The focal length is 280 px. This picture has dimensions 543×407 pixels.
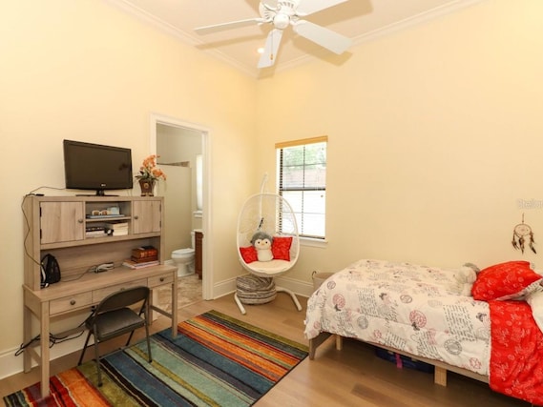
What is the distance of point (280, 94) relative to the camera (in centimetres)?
405

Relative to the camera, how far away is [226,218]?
3.91 m

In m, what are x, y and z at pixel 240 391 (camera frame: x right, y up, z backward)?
(-0.23, -1.35, -2.02)

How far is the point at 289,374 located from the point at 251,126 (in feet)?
10.7

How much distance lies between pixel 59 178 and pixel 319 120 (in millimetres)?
2921

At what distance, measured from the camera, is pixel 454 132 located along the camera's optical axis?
2.83 m

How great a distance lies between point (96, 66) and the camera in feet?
8.25

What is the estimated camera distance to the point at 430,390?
6.82 feet

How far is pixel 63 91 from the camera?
232 cm

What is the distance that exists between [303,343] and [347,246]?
1.31 m

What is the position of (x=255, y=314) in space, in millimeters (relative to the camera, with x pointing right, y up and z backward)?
(-195, -1296, -3299)

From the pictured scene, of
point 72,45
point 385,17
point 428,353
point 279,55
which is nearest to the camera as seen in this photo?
point 428,353

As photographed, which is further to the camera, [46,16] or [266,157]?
[266,157]

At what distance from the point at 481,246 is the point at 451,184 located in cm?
63

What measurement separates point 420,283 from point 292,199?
2.09m

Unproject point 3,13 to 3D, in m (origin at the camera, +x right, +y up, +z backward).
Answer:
(-2.00, 1.41, -2.01)

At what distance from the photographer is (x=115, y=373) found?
2.16 m

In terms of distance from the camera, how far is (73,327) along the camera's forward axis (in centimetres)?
243

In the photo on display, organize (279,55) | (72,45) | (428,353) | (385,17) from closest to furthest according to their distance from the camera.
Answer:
1. (428,353)
2. (72,45)
3. (385,17)
4. (279,55)

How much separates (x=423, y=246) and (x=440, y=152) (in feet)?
3.21

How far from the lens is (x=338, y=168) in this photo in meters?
3.57

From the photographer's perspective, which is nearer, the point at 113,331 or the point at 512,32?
the point at 113,331

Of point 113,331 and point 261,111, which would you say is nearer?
point 113,331
